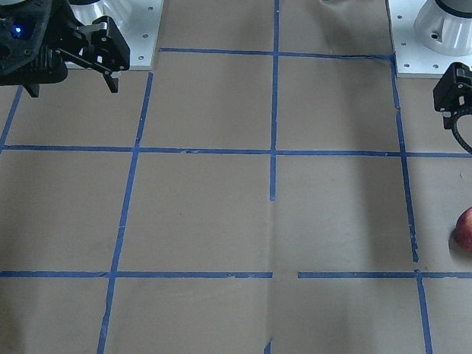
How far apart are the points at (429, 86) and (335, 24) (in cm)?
24.7
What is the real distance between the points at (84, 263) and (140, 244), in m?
0.090
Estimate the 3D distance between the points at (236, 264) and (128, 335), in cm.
19.4
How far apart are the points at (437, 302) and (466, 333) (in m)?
0.063
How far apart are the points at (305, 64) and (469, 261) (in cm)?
50.9
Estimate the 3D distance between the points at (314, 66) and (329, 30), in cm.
10.5
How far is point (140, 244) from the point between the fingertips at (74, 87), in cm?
31.5
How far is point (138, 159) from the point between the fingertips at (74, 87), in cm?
32.5
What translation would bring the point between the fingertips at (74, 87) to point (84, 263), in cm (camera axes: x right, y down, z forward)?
-8.2, 23.7, 21.6
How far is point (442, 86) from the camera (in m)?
0.588
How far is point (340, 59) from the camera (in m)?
1.091
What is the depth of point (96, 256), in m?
0.855
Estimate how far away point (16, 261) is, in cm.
84.0
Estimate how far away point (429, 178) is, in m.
0.957
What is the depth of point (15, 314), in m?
0.802
